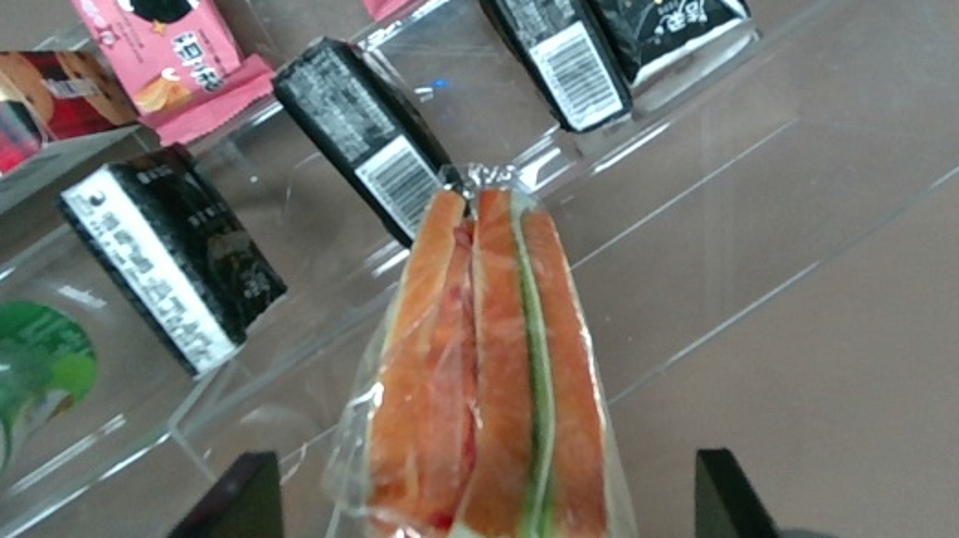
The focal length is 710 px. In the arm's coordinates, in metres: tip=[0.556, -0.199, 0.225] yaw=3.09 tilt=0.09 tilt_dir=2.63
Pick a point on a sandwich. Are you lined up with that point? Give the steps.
Sandwich: at (485, 399)
Going straight down, the gripper lands at: (494, 457)
Error right in the image ≈ -0.002 m
Error up in the image ≈ 0.013 m
Image right, in the arm's axes = (cos(yaw), sin(yaw)) = (cos(3.09), sin(3.09)) = (-0.999, 0.052)
Image up, in the arm's axes = (-sin(yaw), cos(yaw)) = (-0.052, -0.999)
Move = error right × image right + error up × image up = -0.002 × (-0.999, 0.052) + 0.013 × (-0.052, -0.999) = (0.001, -0.013) m
Target = tip + move = (0.556, -0.199) + (0.001, -0.013) = (0.557, -0.212) m
Length of the move = √(0.001² + (-0.013)²) = 0.013 m
Lined up (within 0.02 m)? 0.013 < 0.02, so yes
